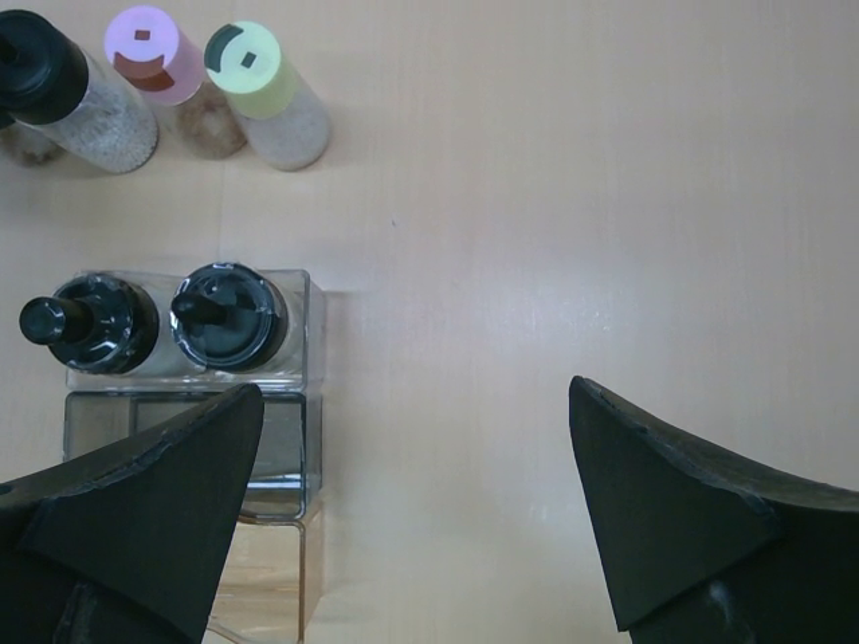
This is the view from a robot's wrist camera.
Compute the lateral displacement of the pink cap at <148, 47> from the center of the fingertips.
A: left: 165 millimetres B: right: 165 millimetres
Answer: A
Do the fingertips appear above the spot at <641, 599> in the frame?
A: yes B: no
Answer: A
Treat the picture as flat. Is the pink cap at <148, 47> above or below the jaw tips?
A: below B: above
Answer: B
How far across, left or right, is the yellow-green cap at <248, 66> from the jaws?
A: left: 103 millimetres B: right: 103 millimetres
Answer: A
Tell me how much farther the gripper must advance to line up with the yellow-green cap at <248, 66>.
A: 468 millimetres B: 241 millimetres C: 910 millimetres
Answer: B
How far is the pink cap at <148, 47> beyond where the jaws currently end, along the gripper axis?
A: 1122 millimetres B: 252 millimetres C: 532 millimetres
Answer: B
